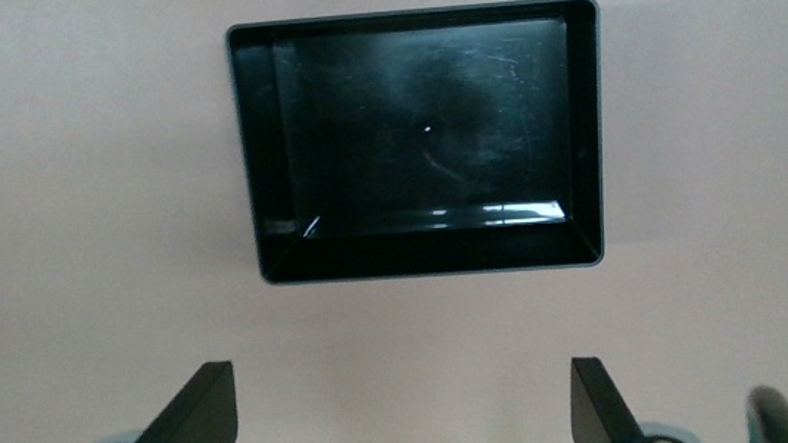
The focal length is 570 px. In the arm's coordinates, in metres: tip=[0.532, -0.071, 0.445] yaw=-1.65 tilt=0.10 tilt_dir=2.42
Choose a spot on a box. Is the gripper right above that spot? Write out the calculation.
Box: at (585, 131)
Where the gripper would land: (453, 132)
Offset right in the image ≈ 0.130 m
Offset up in the image ≈ 0.008 m
Image right, in the arm's axes = (cos(yaw), sin(yaw)) = (cos(-1.65), sin(-1.65)) = (-0.079, -0.997)
Image up, in the arm's axes = (-sin(yaw), cos(yaw)) = (0.997, -0.079)
Move = offset right · image right + offset up · image up = 0.130 · (-0.079, -0.997) + 0.008 · (0.997, -0.079) = (-0.002, -0.130) m
New position = tip + move = (0.532, -0.071) + (-0.002, -0.130) = (0.530, -0.201) m
Length of the move = √((-0.002)² + (-0.130)²) = 0.130 m
Lined up (within 0.02 m)? 0.130 ≥ 0.02, so no
